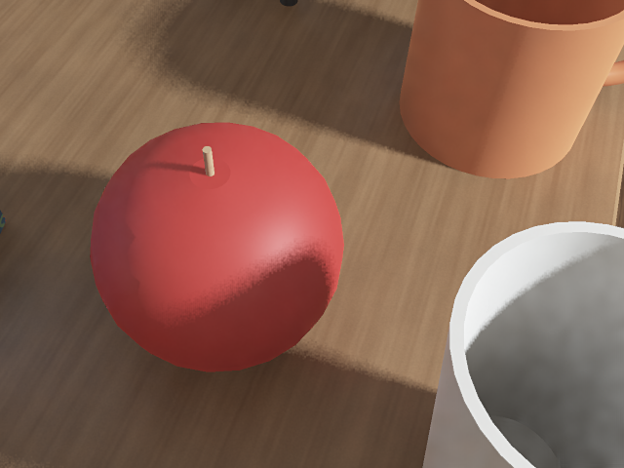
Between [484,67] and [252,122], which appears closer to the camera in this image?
[484,67]

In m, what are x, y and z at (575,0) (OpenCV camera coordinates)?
(0.114, -0.101, 0.304)

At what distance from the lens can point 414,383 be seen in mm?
249

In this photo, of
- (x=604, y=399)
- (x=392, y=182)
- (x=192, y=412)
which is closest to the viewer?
(x=604, y=399)

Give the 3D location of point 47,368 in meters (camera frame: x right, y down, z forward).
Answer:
(-0.093, 0.047, 0.248)

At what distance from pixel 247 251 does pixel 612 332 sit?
0.101 m

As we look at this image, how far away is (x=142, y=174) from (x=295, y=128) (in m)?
0.121

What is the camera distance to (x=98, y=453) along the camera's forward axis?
0.231m

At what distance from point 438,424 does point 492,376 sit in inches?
1.83

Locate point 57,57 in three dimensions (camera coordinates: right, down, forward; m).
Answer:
(-0.122, -0.085, 0.337)

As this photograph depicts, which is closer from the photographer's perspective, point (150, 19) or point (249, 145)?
point (249, 145)

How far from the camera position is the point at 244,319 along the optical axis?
200 millimetres

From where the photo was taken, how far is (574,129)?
0.962ft

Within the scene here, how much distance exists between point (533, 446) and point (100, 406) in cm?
14.7

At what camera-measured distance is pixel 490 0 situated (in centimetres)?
32.3

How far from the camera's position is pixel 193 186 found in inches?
7.87

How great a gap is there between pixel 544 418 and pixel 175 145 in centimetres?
14.7

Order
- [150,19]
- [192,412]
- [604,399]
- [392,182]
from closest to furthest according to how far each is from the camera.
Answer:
1. [604,399]
2. [192,412]
3. [392,182]
4. [150,19]

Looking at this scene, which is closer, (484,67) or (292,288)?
(292,288)

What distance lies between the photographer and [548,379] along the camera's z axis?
0.707 feet

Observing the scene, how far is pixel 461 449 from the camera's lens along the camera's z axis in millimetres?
159

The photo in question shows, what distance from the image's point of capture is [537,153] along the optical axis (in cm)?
29.3

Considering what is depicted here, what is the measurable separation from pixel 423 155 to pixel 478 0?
78 mm
